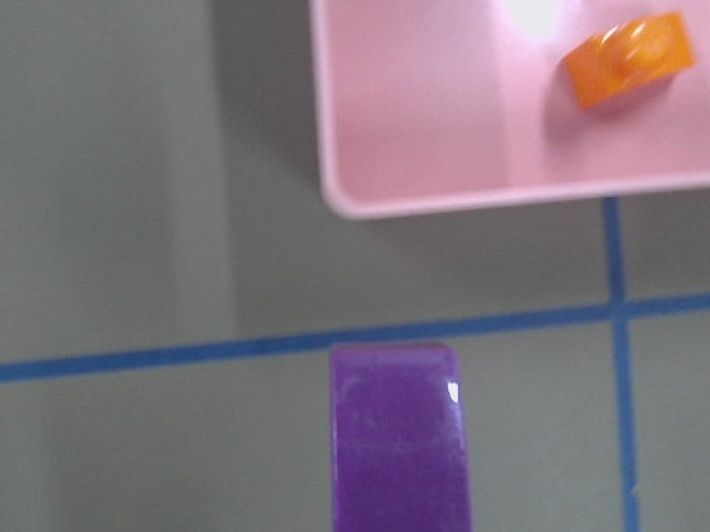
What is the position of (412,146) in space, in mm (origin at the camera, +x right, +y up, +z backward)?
(32, 68, -370)

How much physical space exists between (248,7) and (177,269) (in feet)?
0.50

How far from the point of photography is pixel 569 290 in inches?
14.79

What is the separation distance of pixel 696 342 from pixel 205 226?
29.2 cm

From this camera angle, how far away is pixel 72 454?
0.36 meters

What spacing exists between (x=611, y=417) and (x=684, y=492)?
0.06 meters

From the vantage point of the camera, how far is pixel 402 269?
1.211ft

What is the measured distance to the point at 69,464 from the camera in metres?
0.36

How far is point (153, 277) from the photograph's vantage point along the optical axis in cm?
36.2

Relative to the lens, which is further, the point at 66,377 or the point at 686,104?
the point at 686,104

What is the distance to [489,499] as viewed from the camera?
370 millimetres

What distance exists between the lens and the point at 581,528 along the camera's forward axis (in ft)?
1.22

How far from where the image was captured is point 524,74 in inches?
14.78

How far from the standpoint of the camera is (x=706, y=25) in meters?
0.38

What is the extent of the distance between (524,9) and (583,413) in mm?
235

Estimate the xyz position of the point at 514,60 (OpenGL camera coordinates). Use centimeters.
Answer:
(9.1, 11.7, -37.5)

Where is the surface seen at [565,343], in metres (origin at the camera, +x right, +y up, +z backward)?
(0.121, -0.045, -0.375)

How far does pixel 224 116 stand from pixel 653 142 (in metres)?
0.25

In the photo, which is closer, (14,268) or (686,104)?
(14,268)

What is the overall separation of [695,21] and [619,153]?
3.56 inches
